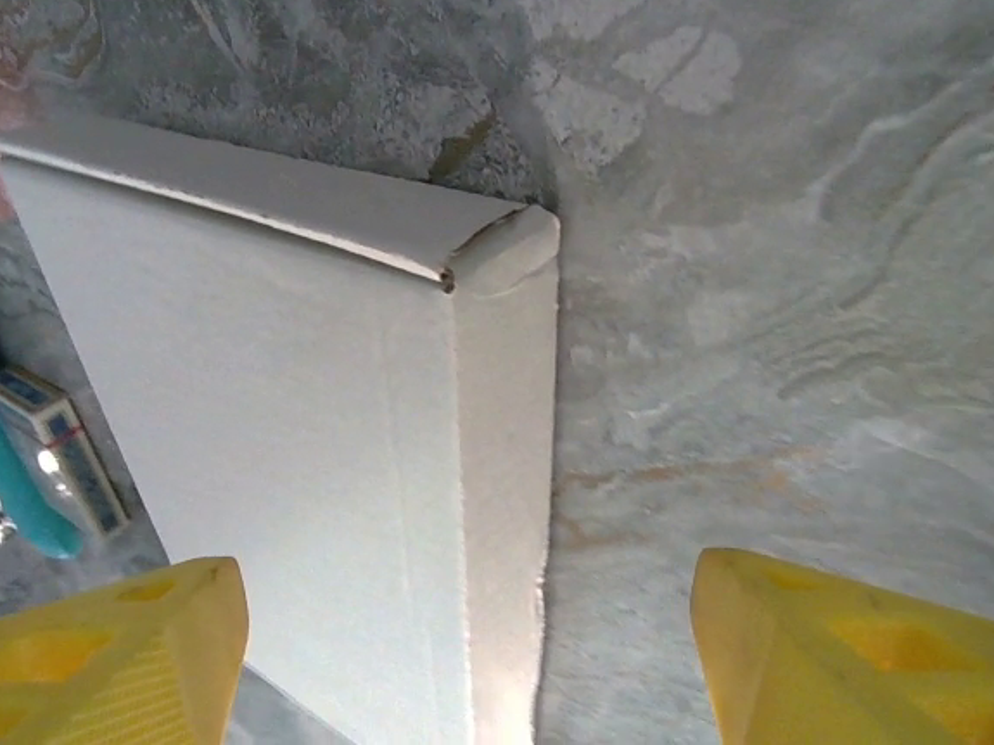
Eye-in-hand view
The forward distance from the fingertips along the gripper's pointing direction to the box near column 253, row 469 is 6.3 centimetres.
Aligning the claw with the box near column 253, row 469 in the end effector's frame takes 5.1 centimetres to the left and 2.7 centimetres down.
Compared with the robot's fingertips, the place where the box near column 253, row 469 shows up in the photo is higher.
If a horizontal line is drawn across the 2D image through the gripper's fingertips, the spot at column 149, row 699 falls below it.
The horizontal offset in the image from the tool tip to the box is 5.1 centimetres to the left.
